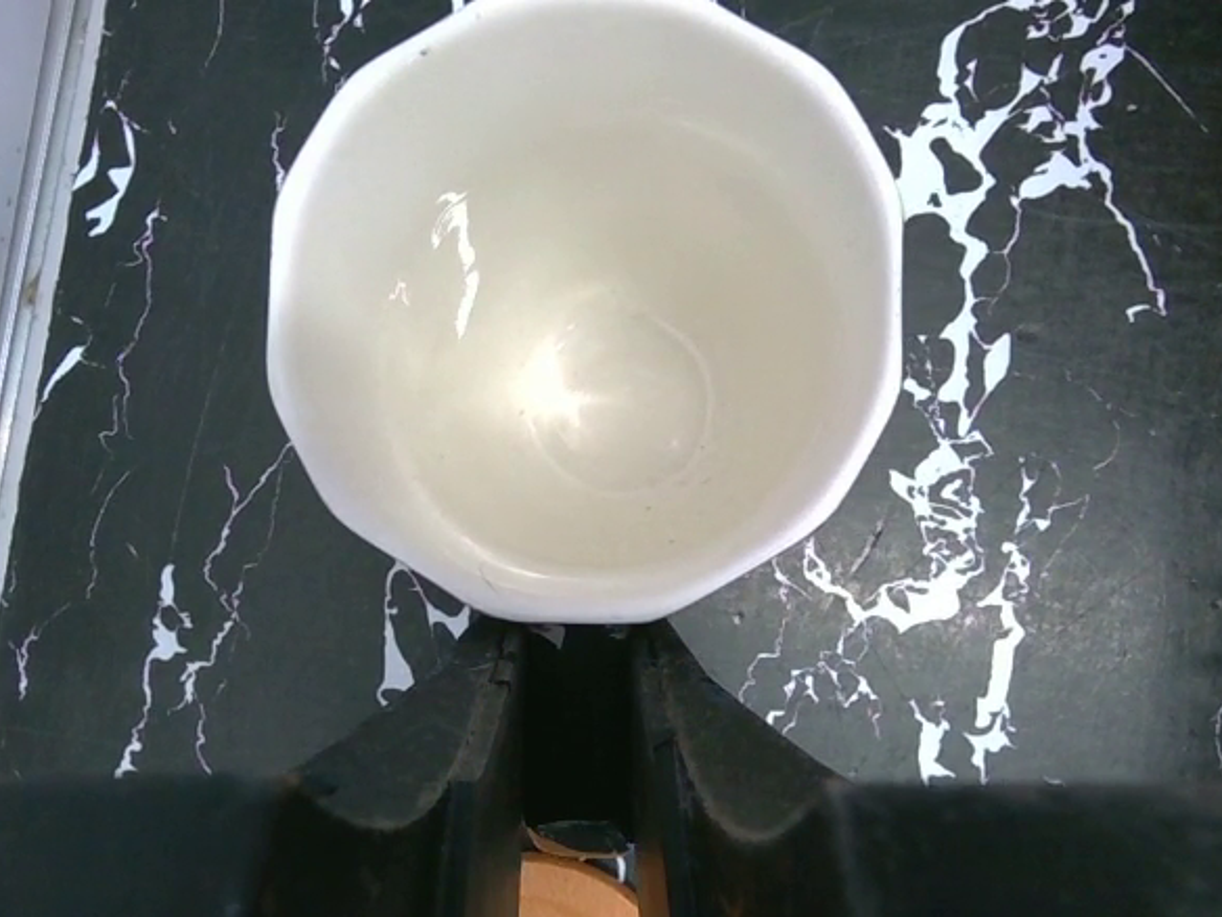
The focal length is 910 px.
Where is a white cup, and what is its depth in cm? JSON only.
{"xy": [582, 317], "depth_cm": 14.2}
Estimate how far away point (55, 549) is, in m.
0.255
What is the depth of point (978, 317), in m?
0.244
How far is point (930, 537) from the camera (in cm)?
24.3
